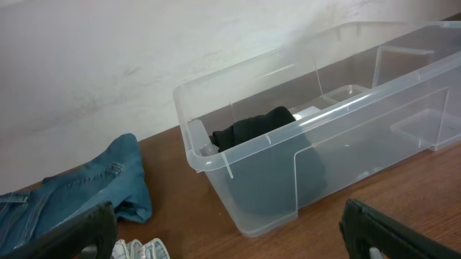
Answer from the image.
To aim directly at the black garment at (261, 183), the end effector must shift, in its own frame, down.
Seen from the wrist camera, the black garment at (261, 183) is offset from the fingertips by 3.1cm to the right.
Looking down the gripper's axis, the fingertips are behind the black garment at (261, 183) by 11.6cm.
